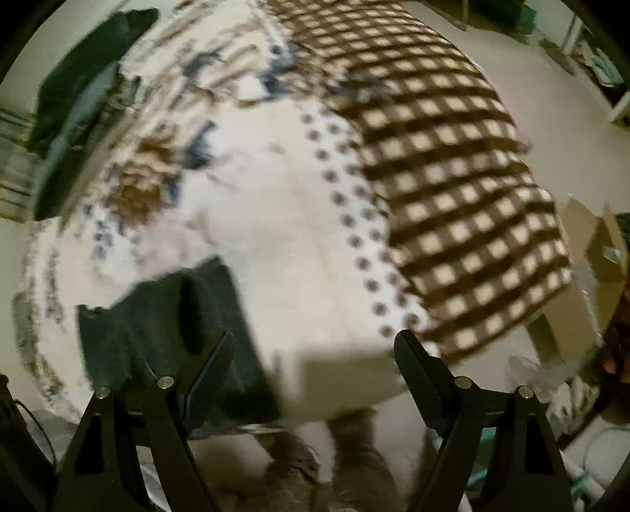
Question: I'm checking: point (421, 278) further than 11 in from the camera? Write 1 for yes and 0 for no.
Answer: 0

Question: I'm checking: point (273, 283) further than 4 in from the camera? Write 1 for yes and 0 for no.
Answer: 1

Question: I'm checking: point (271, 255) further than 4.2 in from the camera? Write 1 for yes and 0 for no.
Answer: 1

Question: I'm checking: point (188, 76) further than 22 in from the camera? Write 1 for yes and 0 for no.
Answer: 0

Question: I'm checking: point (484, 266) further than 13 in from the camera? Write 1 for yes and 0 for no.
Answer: 0

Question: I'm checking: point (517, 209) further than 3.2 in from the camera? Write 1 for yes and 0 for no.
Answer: 1

